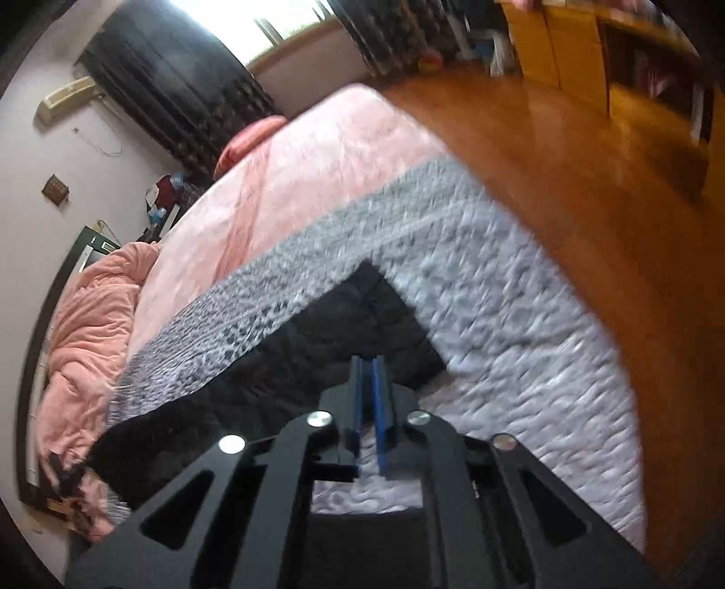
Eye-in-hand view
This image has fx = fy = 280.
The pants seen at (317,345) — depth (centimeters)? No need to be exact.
Approximately 40 cm.

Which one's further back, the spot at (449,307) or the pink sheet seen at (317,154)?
The pink sheet seen at (317,154) is the farther one.

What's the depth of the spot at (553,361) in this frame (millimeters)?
Approximately 249 mm.

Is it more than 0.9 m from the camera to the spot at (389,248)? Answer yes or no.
no

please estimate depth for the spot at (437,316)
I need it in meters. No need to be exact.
Somewhere near 0.34 m.

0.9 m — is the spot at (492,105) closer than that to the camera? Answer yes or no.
no

